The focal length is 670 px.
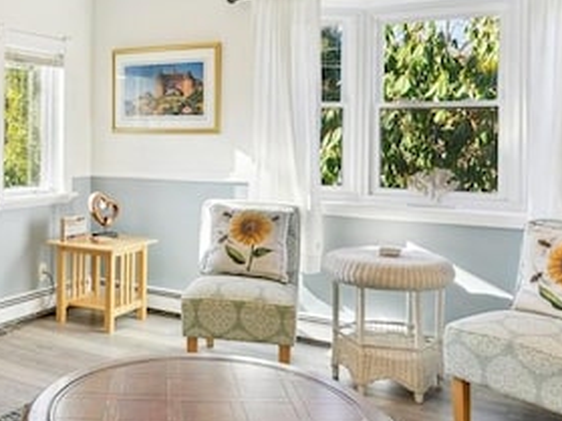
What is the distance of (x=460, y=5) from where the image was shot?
4033mm

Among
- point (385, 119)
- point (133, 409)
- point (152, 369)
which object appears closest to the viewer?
point (133, 409)

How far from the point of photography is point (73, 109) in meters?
4.65

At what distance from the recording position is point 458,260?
13.0 feet

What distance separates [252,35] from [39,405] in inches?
117

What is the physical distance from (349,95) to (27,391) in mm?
2552

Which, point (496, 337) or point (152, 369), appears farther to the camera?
point (496, 337)

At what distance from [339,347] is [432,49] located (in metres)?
1.84

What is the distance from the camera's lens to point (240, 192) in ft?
14.6

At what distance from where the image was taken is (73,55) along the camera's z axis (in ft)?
15.1

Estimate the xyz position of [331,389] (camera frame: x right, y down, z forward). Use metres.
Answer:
(0.15, 0.58, 2.31)

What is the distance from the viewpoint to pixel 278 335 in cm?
362

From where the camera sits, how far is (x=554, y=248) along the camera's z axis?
10.8 ft

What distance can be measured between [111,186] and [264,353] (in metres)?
1.72

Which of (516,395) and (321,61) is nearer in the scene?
(516,395)

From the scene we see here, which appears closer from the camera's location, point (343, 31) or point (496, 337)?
point (496, 337)

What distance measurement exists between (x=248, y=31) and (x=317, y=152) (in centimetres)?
93

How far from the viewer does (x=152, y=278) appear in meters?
4.78

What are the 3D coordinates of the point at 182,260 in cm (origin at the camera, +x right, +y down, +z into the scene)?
(-70, 35, 468)

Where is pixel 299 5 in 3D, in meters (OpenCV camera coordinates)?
(0.10, -1.26, 4.08)

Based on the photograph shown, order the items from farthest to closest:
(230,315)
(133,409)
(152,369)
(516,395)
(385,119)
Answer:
(385,119)
(230,315)
(516,395)
(152,369)
(133,409)

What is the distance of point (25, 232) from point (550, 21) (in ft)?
10.8

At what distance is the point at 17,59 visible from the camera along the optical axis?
4.13 m
